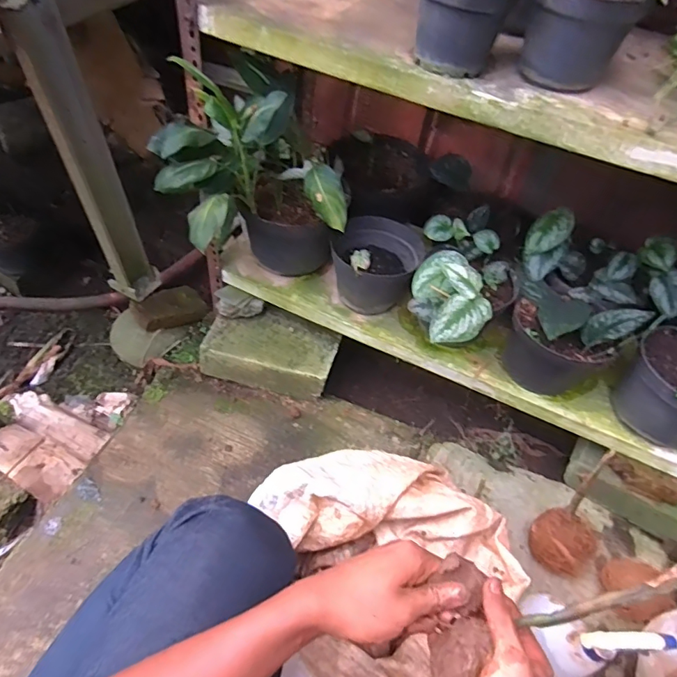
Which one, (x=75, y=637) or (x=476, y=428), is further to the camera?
(x=476, y=428)

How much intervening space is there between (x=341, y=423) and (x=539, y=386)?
1.213ft

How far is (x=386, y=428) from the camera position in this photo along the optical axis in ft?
3.150

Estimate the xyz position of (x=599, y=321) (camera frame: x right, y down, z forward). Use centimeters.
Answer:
(39.4, -2.5, 74.2)

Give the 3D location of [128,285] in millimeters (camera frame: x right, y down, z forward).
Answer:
(-454, -113, 1028)

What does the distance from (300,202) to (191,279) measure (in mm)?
487

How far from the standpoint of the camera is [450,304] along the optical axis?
69.8cm

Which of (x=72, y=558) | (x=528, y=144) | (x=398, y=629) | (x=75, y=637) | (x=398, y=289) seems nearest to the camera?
(x=398, y=629)

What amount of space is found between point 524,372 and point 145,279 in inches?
32.33

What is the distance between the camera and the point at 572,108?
21.99 inches

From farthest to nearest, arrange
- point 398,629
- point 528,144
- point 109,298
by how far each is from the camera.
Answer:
point 109,298 → point 528,144 → point 398,629

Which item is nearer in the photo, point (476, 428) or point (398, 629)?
point (398, 629)

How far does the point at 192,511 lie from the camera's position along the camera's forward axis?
0.515 meters

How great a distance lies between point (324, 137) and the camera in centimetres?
121.5

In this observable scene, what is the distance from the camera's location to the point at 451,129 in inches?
43.21

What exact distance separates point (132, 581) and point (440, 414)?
80.4cm

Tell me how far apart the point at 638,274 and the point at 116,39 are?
49.17 inches

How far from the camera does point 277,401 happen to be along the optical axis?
0.975 metres

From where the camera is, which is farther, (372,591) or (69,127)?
(69,127)

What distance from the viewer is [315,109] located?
119.0 centimetres

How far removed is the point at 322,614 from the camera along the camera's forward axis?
373 millimetres

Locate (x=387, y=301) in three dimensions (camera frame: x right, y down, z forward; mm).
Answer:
(95, -71, 942)

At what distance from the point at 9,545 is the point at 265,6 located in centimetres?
94.8
